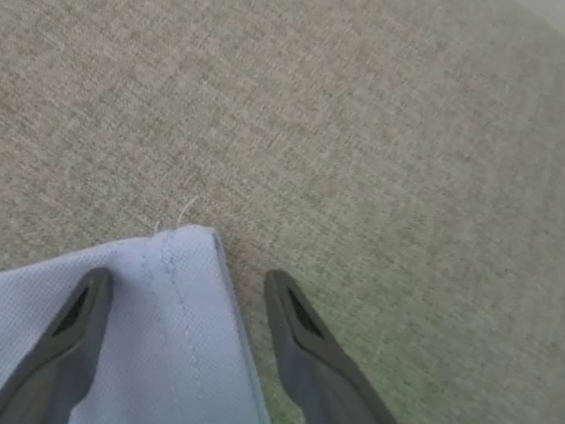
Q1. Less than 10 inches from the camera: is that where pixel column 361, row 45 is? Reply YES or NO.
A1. YES

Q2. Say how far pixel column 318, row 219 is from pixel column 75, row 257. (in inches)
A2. ~2.7 inches

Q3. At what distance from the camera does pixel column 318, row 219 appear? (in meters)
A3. ~0.121 meters

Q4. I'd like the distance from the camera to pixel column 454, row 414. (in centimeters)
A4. ~12.2 centimeters

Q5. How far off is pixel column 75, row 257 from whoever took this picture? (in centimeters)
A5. ~9.4 centimeters

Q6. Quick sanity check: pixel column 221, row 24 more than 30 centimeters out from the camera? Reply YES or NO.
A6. NO

